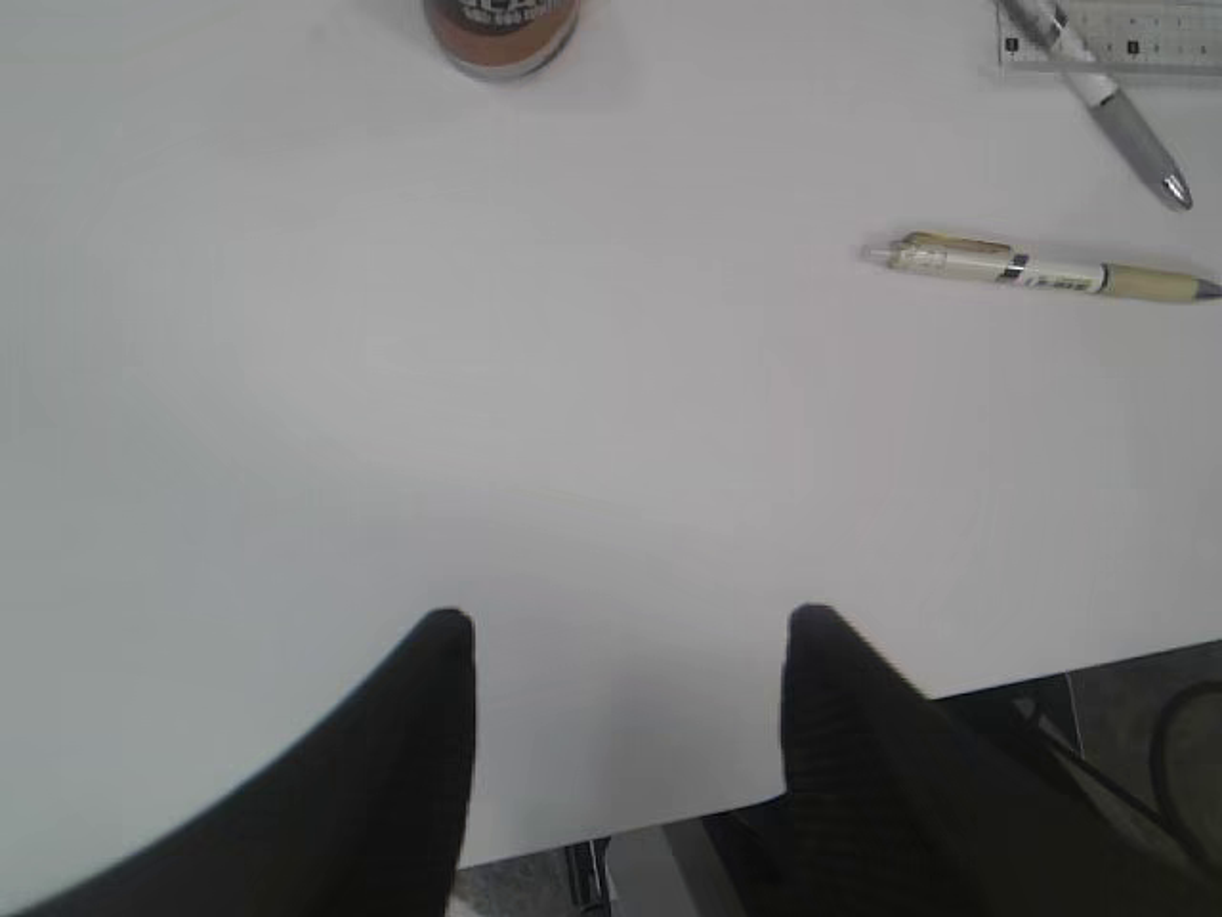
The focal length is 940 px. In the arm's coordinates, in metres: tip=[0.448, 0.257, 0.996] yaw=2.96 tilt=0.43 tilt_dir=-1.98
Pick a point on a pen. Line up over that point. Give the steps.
Pen: at (1089, 85)
Spot straight below the gripper: (558, 539)
Error right in the picture ≈ 0.209 m
Error up in the picture ≈ 0.181 m
Picture right, in the arm's axes = (cos(yaw), sin(yaw)) = (cos(2.96), sin(2.96)) = (-0.984, 0.181)
Picture up, in the arm's axes = (-sin(yaw), cos(yaw)) = (-0.181, -0.984)
Move = error right * picture right + error up * picture up = 0.209 * (-0.984, 0.181) + 0.181 * (-0.181, -0.984) = (-0.238, -0.140) m
Target = tip + move = (0.448, 0.257) + (-0.238, -0.140) = (0.210, 0.117) m
Distance to move = sqrt((-0.238)^2 + (-0.140)^2) = 0.276 m
Already lined up (within 0.02 m)? 0.276 >= 0.02, so no
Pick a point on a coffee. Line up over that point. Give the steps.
Coffee: at (499, 39)
Spot straight below the gripper: (558, 539)
Error right in the picture ≈ -0.023 m
Error up in the picture ≈ 0.171 m
Picture right, in the arm's axes = (cos(yaw), sin(yaw)) = (cos(2.96), sin(2.96)) = (-0.984, 0.181)
Picture up, in the arm's axes = (-sin(yaw), cos(yaw)) = (-0.181, -0.984)
Move = error right * picture right + error up * picture up = -0.023 * (-0.984, 0.181) + 0.171 * (-0.181, -0.984) = (-0.008, -0.172) m
Target = tip + move = (0.448, 0.257) + (-0.008, -0.172) = (0.440, 0.085) m
Distance to move = sqrt((-0.008)^2 + (-0.172)^2) = 0.172 m
Already lined up (within 0.02 m)? 0.172 >= 0.02, so no
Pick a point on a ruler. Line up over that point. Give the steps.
Ruler: at (1173, 39)
Spot straight below the gripper: (558, 539)
Error right in the picture ≈ 0.246 m
Error up in the picture ≈ 0.202 m
Picture right, in the arm's axes = (cos(yaw), sin(yaw)) = (cos(2.96), sin(2.96)) = (-0.984, 0.181)
Picture up, in the arm's axes = (-sin(yaw), cos(yaw)) = (-0.181, -0.984)
Move = error right * picture right + error up * picture up = 0.246 * (-0.984, 0.181) + 0.202 * (-0.181, -0.984) = (-0.279, -0.154) m
Target = tip + move = (0.448, 0.257) + (-0.279, -0.154) = (0.169, 0.103) m
Distance to move = sqrt((-0.279)^2 + (-0.154)^2) = 0.319 m
Already lined up (within 0.02 m)? 0.319 >= 0.02, so no
